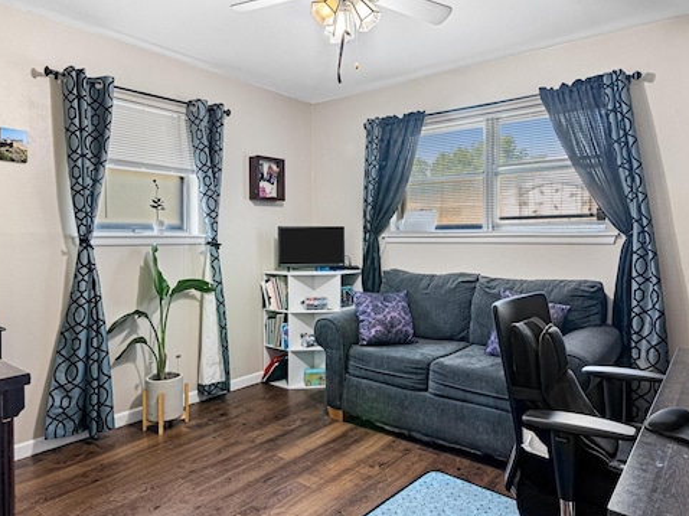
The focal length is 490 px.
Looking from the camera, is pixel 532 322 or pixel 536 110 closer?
pixel 532 322

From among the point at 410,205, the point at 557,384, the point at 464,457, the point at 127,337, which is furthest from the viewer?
the point at 410,205

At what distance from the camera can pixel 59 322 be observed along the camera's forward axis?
9.92 feet

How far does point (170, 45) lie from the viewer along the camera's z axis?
336 centimetres

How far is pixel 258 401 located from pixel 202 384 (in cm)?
44

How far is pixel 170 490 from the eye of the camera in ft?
8.18

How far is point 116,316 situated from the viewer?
327 centimetres

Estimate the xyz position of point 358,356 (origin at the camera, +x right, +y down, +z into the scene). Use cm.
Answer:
(9, 65, 330)

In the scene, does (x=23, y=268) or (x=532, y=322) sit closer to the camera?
(x=532, y=322)

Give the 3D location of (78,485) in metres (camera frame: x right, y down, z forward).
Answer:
(-1.34, 1.14, 2.55)

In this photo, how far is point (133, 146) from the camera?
3.38 metres

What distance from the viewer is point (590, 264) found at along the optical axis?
3200mm

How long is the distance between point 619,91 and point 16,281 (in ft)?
12.2

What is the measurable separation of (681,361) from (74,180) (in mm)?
3179

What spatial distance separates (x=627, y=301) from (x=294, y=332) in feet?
7.97

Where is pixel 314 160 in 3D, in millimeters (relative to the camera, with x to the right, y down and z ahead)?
(-281, -942, 4727)

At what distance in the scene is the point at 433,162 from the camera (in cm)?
399

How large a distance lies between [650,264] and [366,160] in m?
2.26

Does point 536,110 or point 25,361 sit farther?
point 536,110

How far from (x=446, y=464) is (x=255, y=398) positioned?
5.46ft

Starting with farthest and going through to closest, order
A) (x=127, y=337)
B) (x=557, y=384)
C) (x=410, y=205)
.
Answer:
(x=410, y=205), (x=127, y=337), (x=557, y=384)

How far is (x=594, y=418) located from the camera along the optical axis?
4.44 ft

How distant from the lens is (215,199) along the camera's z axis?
3.73 metres
